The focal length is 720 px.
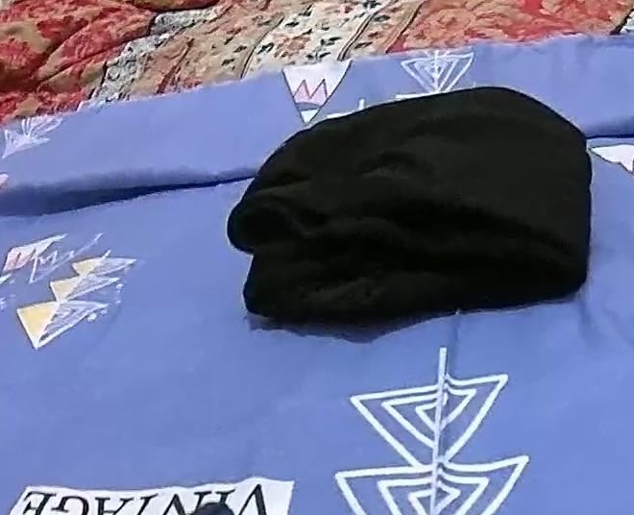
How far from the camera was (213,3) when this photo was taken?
1.276 m

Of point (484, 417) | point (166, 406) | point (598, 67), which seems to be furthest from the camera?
point (598, 67)

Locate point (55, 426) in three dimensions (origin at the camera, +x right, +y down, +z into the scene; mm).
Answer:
(-166, 99, 419)

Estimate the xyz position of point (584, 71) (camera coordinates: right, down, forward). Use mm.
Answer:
(244, -182, 631)

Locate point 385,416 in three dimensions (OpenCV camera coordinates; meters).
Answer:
(0.033, 0.078, 0.349)

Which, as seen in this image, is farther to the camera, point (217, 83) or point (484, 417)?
point (217, 83)

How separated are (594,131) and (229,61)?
17.62 inches

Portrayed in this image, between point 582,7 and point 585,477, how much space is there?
0.599m

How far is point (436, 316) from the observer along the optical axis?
41.8 cm

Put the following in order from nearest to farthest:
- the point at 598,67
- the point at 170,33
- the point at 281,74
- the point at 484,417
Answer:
the point at 484,417 → the point at 598,67 → the point at 281,74 → the point at 170,33

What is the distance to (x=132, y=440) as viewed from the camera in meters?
0.389

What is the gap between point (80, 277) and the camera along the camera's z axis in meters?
0.595

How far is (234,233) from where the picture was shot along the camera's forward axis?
448 mm

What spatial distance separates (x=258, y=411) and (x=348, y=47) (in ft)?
1.648

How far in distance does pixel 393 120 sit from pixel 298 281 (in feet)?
0.500

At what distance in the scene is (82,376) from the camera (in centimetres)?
46.3

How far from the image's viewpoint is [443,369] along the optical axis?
0.369 metres

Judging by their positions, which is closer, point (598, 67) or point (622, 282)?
point (622, 282)

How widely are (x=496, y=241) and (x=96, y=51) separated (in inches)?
33.03

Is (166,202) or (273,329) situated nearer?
(273,329)

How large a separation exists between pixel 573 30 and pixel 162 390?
547 millimetres

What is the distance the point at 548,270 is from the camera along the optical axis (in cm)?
38.0

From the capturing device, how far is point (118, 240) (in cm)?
66.6
